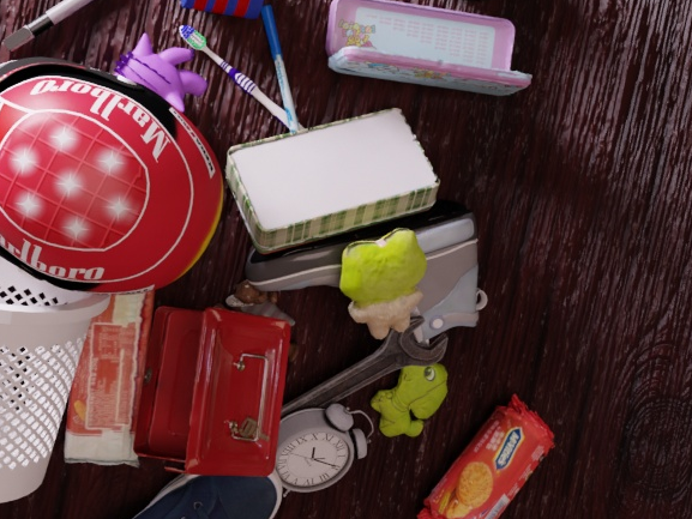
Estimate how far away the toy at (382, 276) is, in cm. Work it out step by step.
Edge pixels: (382, 236), (382, 339)
Real size parallel to the image plane ≈ 10.4 cm
Apparent size = 339 - 236 = 103 px
Focal length ≈ 1100 px
Distance = focal length · real size / apparent size = 1100 · 10.4 / 103 = 111.1 cm
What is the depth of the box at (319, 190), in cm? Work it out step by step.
Edge pixels: (236, 205), (426, 155)
Real size parallel to the image plane ≈ 20.5 cm
Apparent size = √((426 - 236)² + (205 - 155)²) = 196 px
Distance = focal length · real size / apparent size = 1100 · 20.5 / 196 = 115.1 cm
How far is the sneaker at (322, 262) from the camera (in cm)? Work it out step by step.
Edge pixels: (244, 278), (474, 215)
Real size parallel to the image plane ≈ 25.6 cm
Apparent size = √((474 - 244)² + (278 - 215)²) = 238 px
Distance = focal length · real size / apparent size = 1100 · 25.6 / 238 = 118.3 cm
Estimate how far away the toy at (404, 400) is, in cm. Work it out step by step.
Edge pixels: (379, 429), (446, 370)
Real size parallel to the image plane ≈ 9.9 cm
Apparent size = √((446 - 379)² + (429 - 370)²) = 89 px
Distance = focal length · real size / apparent size = 1100 · 9.9 / 89 = 122.4 cm
